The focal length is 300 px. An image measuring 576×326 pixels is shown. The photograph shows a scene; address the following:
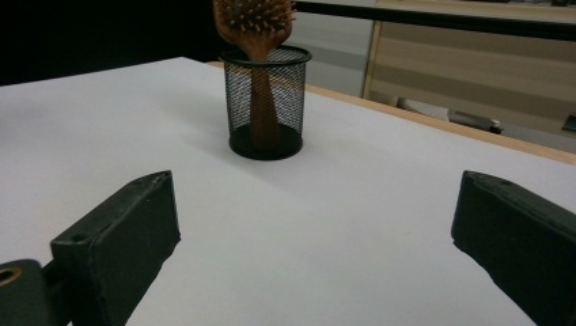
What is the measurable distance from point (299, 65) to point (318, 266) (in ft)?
0.58

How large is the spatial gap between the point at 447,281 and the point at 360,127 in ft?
0.78

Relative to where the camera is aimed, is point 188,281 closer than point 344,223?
Yes

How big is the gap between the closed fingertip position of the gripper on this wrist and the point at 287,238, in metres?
0.11

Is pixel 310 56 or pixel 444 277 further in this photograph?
pixel 310 56

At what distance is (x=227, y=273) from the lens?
0.19 meters

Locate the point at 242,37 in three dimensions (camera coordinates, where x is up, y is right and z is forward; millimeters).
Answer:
(126, -45, 297)

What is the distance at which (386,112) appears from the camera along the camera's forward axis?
497mm

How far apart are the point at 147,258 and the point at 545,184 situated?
1.186 ft

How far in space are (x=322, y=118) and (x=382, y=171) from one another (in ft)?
0.45

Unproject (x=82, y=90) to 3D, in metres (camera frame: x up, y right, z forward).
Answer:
(0.114, -0.322, 0.460)

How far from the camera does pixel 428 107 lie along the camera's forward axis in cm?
189.0

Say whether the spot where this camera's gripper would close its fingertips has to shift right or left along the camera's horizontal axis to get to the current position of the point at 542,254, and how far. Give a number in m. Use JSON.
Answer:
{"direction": "right", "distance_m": 0.048}

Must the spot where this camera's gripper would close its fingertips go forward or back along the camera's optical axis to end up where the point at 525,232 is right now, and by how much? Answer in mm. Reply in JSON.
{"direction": "back", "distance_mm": 43}

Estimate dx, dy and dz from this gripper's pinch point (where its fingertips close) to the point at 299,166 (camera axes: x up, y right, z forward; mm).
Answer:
(3, 3, 187)

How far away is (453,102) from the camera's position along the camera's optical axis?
1326 mm

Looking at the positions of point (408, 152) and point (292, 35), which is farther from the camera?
point (292, 35)

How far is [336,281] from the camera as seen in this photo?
0.604 feet

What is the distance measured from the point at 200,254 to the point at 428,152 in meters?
0.27

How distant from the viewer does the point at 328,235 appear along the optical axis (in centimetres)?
21.8

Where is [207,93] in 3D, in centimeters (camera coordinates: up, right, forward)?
(11.3, -13.0, 47.7)

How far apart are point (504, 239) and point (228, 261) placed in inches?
6.24

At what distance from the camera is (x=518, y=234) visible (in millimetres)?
71

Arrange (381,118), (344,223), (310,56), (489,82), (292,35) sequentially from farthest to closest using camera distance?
1. (292,35)
2. (489,82)
3. (381,118)
4. (310,56)
5. (344,223)

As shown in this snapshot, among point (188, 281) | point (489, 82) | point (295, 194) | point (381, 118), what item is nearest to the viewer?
point (188, 281)

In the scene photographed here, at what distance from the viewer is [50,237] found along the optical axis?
20.4cm

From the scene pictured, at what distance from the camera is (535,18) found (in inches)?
40.01
